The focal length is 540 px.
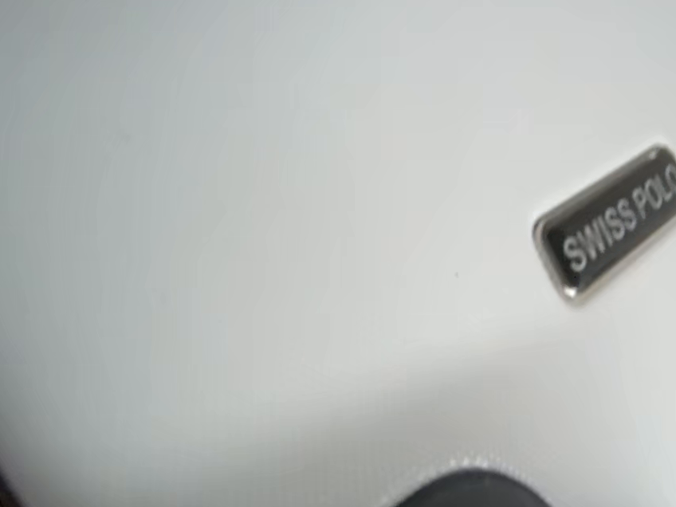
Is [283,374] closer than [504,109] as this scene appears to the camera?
Yes

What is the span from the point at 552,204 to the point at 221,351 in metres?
0.066

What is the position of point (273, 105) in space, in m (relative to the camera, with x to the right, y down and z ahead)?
(-0.008, -0.020, 0.087)

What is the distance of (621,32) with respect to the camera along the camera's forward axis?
0.122 metres

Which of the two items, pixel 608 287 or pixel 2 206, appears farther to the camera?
pixel 608 287

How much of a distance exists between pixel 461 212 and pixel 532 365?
0.029 m

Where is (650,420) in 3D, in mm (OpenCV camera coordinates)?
(64, 32, 97)

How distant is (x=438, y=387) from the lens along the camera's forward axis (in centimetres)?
8.8

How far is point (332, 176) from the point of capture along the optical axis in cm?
8.9

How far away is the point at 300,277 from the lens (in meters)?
0.085

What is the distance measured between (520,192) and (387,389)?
0.044 metres

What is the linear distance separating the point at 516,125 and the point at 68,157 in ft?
0.240

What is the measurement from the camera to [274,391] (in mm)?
81

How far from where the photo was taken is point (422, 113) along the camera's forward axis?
0.097m

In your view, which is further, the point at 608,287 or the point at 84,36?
the point at 608,287

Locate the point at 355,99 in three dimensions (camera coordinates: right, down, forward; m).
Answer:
(0.004, -0.023, 0.093)

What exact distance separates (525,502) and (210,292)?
2.27 inches

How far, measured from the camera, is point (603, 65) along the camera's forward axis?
0.382ft

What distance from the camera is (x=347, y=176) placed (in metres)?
0.090

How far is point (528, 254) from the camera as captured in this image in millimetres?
98
